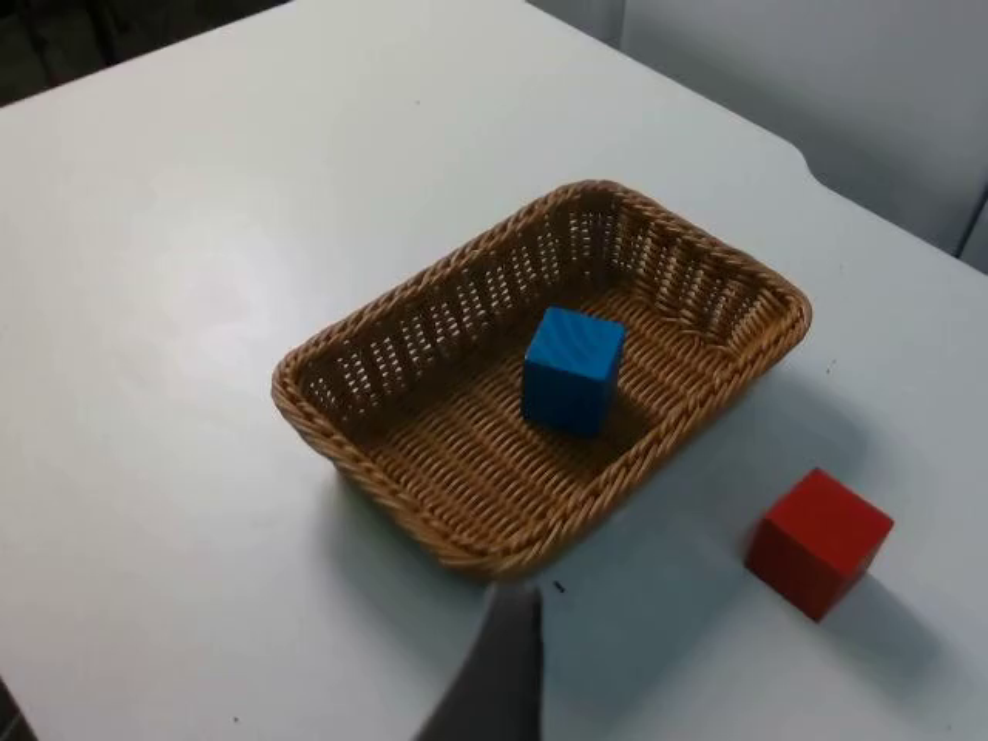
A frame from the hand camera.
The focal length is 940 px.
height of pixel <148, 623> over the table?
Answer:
approximately 0.000 meters
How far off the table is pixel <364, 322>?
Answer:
approximately 0.064 meters
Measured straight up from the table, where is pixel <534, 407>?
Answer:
approximately 0.025 meters
